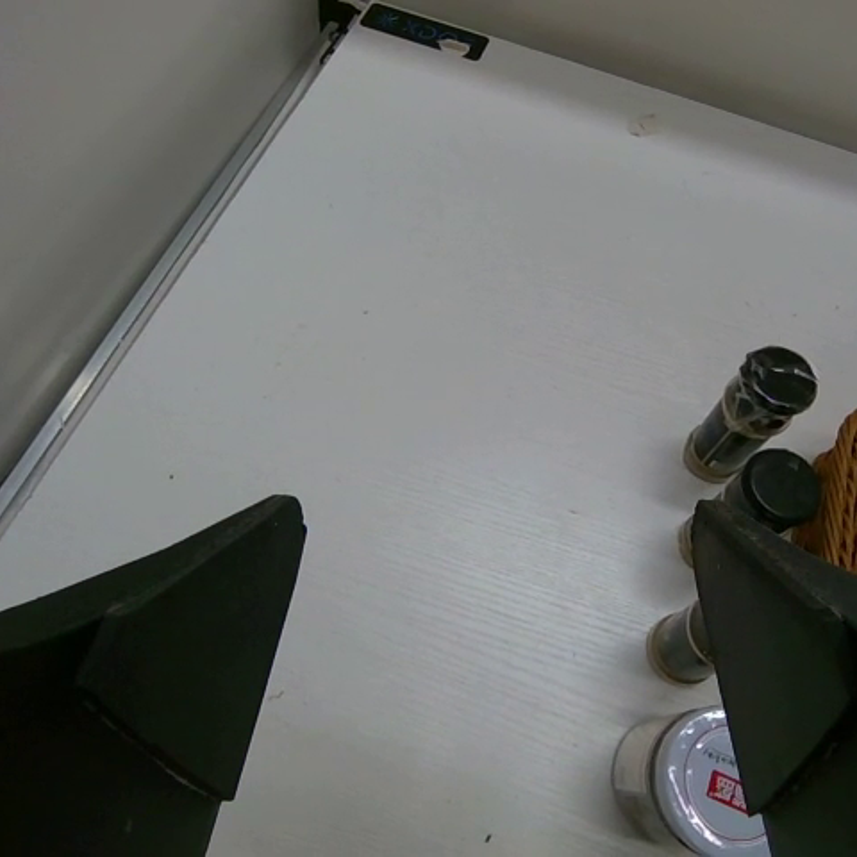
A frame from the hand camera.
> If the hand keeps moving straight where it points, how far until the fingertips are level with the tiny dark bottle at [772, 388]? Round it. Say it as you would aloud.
seven inches
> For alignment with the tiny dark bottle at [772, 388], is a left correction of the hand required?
no
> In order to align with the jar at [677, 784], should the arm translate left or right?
right
